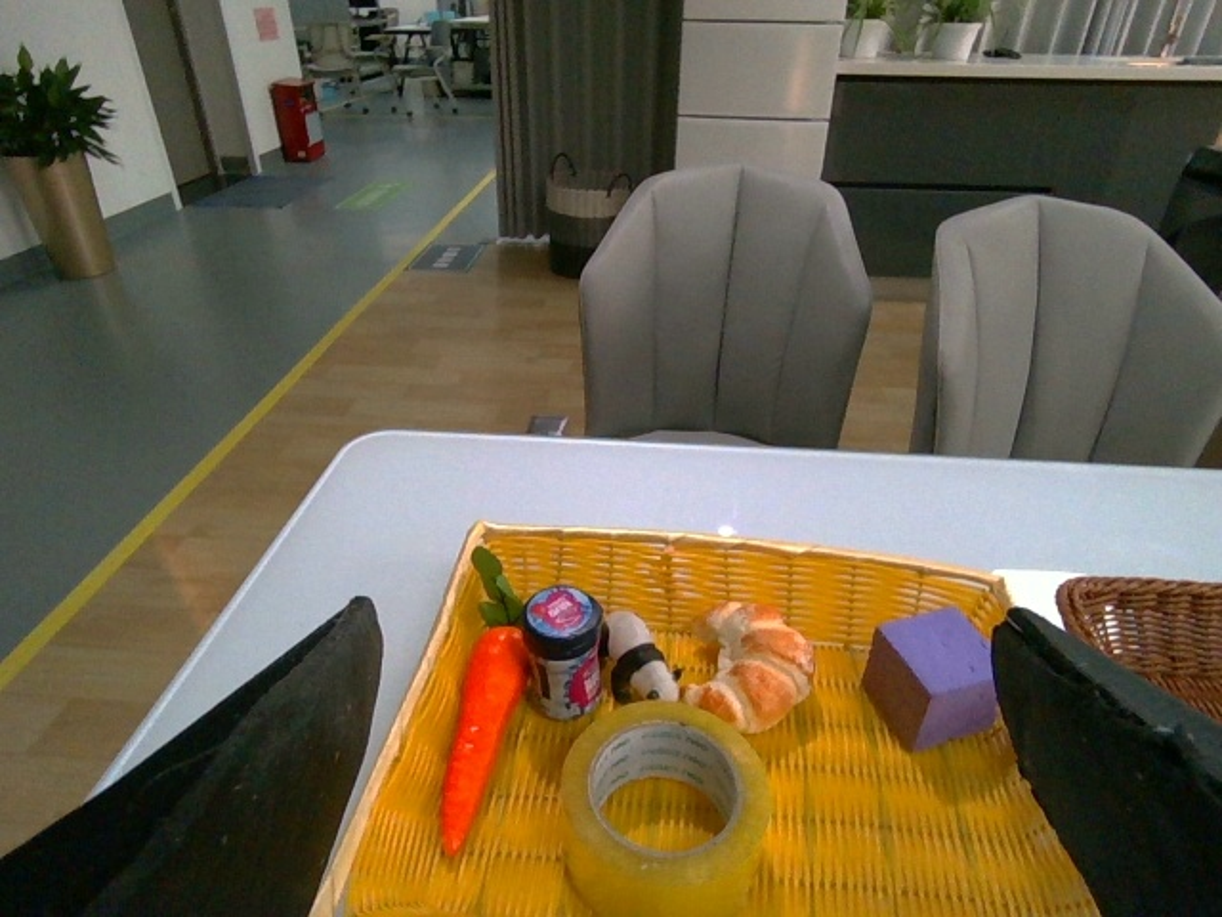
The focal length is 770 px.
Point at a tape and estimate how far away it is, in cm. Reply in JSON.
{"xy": [659, 870], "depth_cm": 36.0}
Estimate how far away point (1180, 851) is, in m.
0.071
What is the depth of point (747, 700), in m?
0.465
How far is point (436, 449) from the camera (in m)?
0.813
